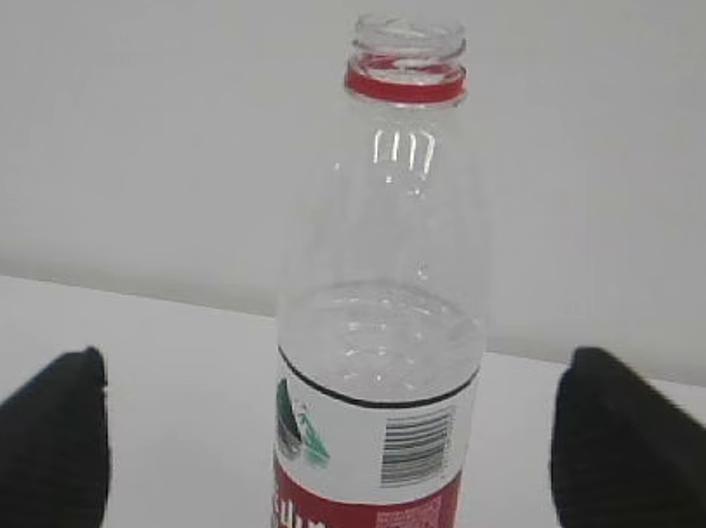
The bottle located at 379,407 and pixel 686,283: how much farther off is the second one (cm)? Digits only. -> 22.0
